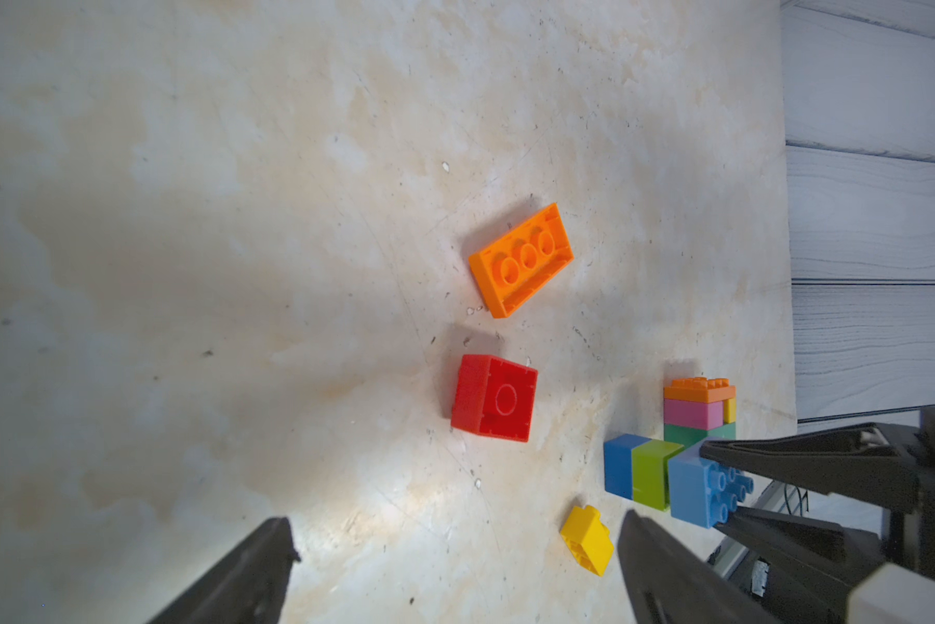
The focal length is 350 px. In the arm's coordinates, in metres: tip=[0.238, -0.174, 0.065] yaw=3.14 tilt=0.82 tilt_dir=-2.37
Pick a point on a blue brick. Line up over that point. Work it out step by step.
Blue brick: pixel (708, 488)
Where the gripper would land: (367, 475)
Offset right in the image ≈ 0.171 m
Offset up in the image ≈ -0.024 m
Image right, in the arm's axes = (cos(yaw), sin(yaw)) = (cos(3.14), sin(3.14)) = (-1.000, 0.002)
Image up, in the arm's axes = (-sin(yaw), cos(yaw)) = (-0.002, -1.000)
Move = offset right × image right + offset up × image up = 0.171 × (-1.000, 0.002) + (-0.024) × (-0.002, -1.000) = (-0.171, 0.024) m
Target = tip + move = (0.238, -0.174) + (-0.171, 0.024) = (0.067, -0.150) m
Length of the move = √((-0.171)² + 0.024²) = 0.173 m
Already lined up (within 0.02 m)? 0.173 ≥ 0.02, so no
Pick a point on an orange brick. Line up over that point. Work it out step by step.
Orange brick: pixel (524, 258)
Where the gripper would land: (367, 475)
Offset right in the image ≈ 0.080 m
Offset up in the image ≈ 0.090 m
Image right, in the arm's axes = (cos(yaw), sin(yaw)) = (cos(3.14), sin(3.14)) = (-1.000, 0.002)
Image up, in the arm's axes = (-sin(yaw), cos(yaw)) = (-0.002, -1.000)
Move = offset right × image right + offset up × image up = 0.080 × (-1.000, 0.002) + 0.090 × (-0.002, -1.000) = (-0.080, -0.090) m
Target = tip + move = (0.238, -0.174) + (-0.080, -0.090) = (0.158, -0.264) m
Length of the move = √((-0.080)² + (-0.090)²) = 0.120 m
Already lined up (within 0.02 m)? 0.120 ≥ 0.02, so no
